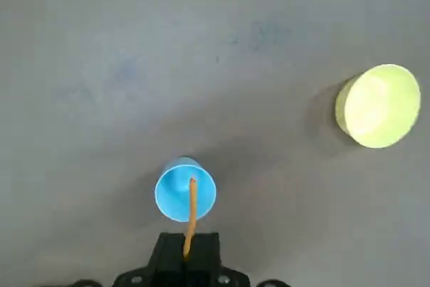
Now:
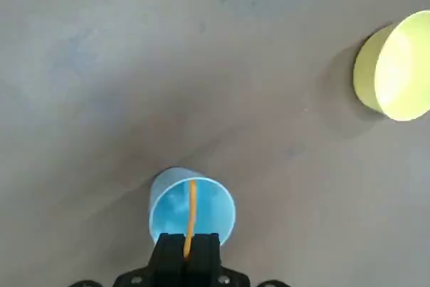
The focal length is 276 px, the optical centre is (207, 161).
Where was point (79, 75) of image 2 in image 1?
[129, 87]
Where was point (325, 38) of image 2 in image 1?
[311, 78]
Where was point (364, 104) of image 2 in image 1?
[343, 131]
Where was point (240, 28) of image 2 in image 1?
[244, 66]
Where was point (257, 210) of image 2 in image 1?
[246, 206]
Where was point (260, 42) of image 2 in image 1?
[258, 77]
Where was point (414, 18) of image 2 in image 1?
[383, 70]
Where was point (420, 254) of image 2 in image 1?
[403, 280]
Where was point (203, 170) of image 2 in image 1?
[206, 166]
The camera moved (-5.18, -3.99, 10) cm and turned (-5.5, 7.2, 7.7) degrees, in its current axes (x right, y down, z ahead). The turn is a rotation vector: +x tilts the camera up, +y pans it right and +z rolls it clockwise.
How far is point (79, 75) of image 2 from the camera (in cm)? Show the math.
In image 1: (129, 87)
Lens distortion: small
Corrected for the turn = (129, 87) rotated by (5.5, -7.2, -7.7) degrees = (75, 68)
Shift in y = 68 - 75 = -7 px, too small to triangulate
Depth: about 25.2 cm
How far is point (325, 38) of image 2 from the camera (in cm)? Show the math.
In image 1: (311, 78)
Lens distortion: small
Corrected for the turn = (311, 78) rotated by (5.5, -7.2, -7.7) degrees = (262, 41)
Shift in x = 262 - 325 = -63 px
Pixels from centre = 262 - 207 = 55 px
Depth = (focal length * move right - pixels from centre * move ahead) / shift = (276 * (-5.18) - 55 * 10) / (-63) = (-1429.68 - 550) / (-63) = -1979.68 / (-63) = 31.4 cm
